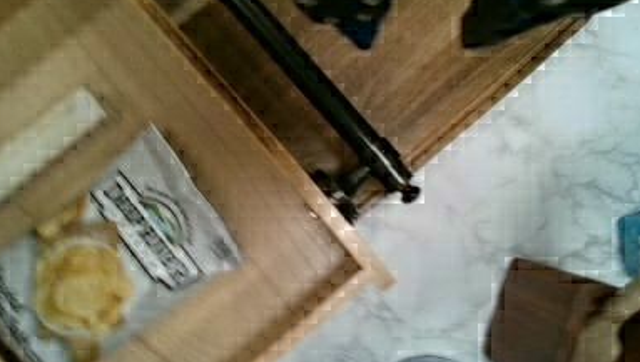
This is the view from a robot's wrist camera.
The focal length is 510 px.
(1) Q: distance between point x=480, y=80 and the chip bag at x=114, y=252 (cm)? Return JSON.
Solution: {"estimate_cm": 32.0}
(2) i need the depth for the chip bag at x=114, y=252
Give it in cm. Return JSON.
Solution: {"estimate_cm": 37.5}
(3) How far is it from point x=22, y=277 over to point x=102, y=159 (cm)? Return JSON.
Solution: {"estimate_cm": 10.3}
